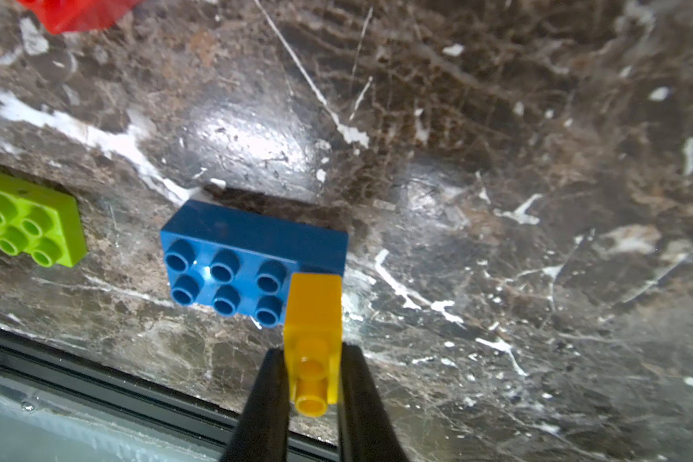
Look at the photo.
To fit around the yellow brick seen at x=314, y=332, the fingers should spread 16 mm.
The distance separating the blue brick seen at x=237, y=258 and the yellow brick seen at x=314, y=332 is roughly 37 mm.
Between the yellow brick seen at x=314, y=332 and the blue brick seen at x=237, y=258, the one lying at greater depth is the blue brick.
